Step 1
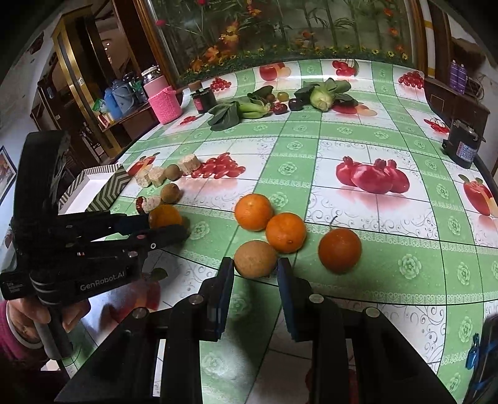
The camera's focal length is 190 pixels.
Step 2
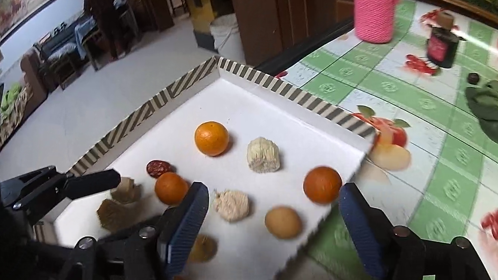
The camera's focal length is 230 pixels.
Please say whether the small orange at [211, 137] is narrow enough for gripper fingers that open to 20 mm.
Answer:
no
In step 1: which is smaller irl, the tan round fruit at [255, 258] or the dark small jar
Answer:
the tan round fruit
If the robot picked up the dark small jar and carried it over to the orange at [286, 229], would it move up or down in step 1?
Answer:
down
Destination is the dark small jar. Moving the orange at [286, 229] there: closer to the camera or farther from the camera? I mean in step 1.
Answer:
farther
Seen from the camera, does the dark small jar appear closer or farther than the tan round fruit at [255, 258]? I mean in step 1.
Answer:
farther
